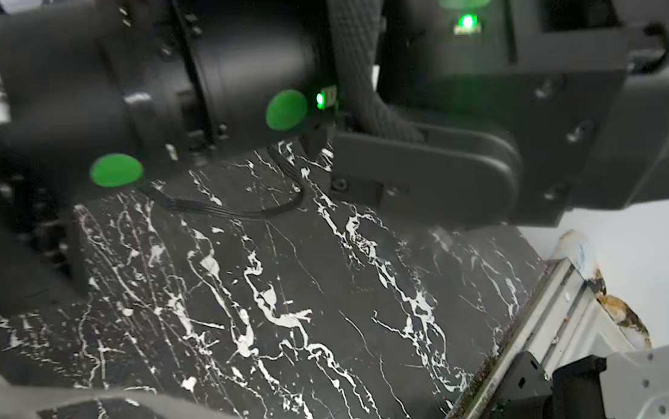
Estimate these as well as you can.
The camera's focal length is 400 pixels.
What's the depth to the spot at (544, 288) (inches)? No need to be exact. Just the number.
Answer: 23
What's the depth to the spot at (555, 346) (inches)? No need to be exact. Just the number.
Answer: 21
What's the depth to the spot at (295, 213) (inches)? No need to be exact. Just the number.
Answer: 17
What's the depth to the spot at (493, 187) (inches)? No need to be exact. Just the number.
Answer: 5
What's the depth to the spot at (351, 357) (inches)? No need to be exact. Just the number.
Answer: 15
